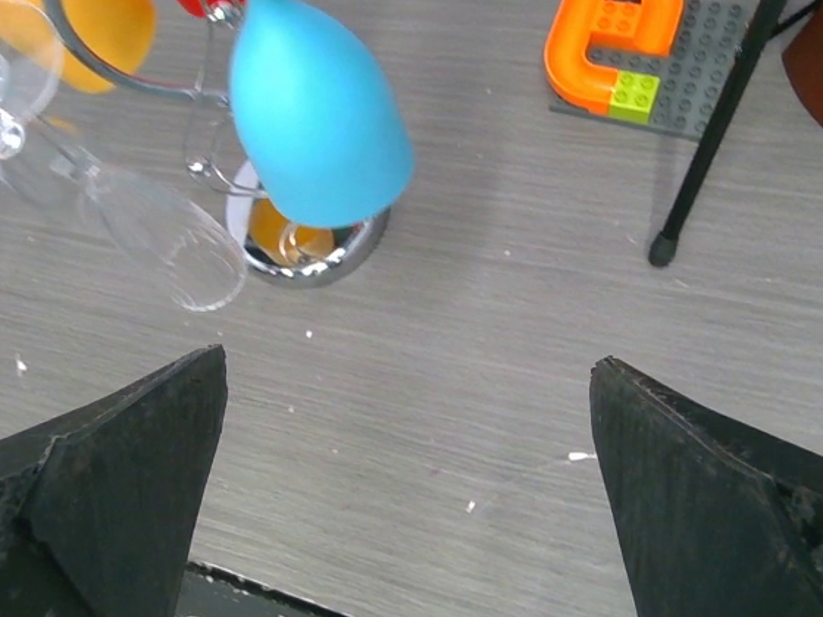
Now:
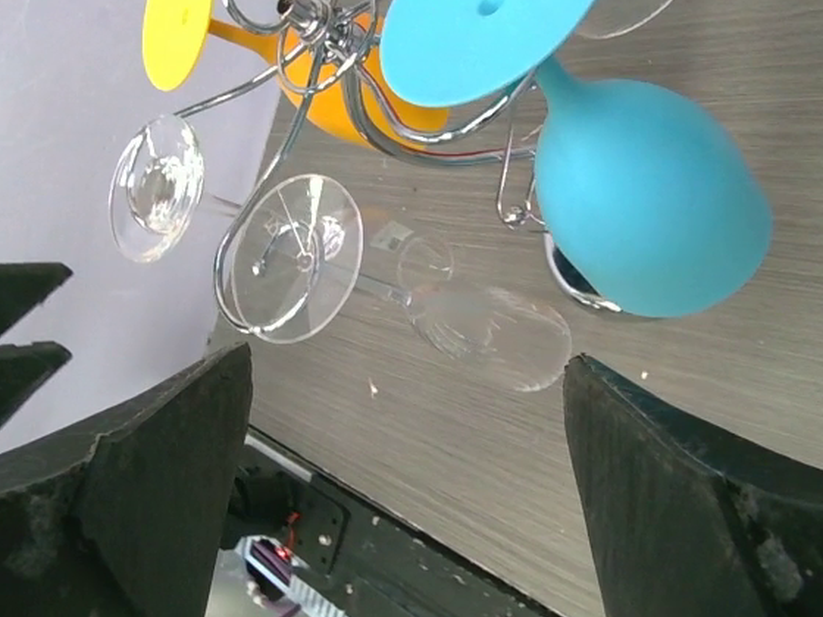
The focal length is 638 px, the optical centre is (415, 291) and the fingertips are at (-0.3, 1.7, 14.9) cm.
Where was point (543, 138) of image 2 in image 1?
[239, 38]
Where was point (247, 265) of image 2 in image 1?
out of view
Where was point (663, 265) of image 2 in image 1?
[335, 175]
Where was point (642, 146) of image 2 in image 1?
[324, 57]
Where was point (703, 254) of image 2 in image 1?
[362, 167]
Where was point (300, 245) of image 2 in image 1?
out of view
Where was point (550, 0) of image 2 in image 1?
out of view
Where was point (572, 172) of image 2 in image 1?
[267, 66]
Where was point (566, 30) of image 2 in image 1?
out of view
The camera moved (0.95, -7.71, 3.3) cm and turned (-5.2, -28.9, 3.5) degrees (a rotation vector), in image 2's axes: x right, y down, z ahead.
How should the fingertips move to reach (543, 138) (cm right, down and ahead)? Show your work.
Same point in image 1: (239, 38)
Lens distortion: small
Corrected for the turn = (239, 38) rotated by (5.2, 28.9, -3.5) degrees = (550, -26)
Disparity in y = -26 - 138 = -164 px
Pixels from centre = -26 - 291 = -317 px
Depth = (focal length * move down - pixels from centre * move ahead) / disparity = (638 * (-7.71) - (-317) * 3.3) / (-164) = (-4918.98 - (-1046.1)) / (-164) = -3872.88 / (-164) = 23.6 cm
Right of the camera = (x - centre x) * depth / focal length = (543 - 415) * 23.6 / 638 = 4.7 cm
Down from the camera = (y - centre y) * depth / focal length = (138 - 291) * 23.6 / 638 = -5.7 cm
From the fingertips = (right, down, depth) - fingertips = (4.7, -5.7, 23.6) - (-0.3, 1.7, 14.9) = (5.0, -7.4, 8.7) cm
Between the fingers? no
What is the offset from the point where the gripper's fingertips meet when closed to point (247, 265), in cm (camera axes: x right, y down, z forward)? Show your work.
Same point in image 1: out of view, so can't triangulate
Estimated depth ≈ 23.3 cm
Right of the camera = (x - centre x) * depth / focal length = (247 - 415) * 23.3 / 638 = -6.1 cm
Down from the camera = (y - centre y) * depth / focal length = (265 - 291) * 23.3 / 638 = -0.9 cm
From the fingertips = (right, down, depth) - fingertips = (-6.1, -0.9, 23.3) - (-0.3, 1.7, 14.9) = (-5.8, -2.6, 8.4) cm
Between the fingers? no
